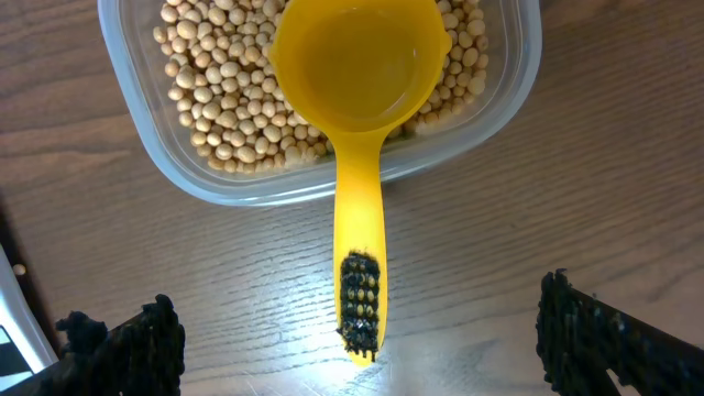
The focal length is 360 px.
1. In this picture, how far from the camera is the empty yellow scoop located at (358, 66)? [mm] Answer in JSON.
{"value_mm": 147}
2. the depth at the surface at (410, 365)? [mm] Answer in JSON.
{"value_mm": 241}
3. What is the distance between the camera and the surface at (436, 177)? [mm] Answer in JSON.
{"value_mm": 216}
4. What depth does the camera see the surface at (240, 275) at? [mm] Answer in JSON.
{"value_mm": 231}
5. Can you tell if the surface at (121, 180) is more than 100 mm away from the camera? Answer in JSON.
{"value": true}
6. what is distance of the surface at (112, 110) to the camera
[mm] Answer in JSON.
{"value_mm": 212}
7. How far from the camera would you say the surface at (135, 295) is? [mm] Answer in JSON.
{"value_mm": 235}
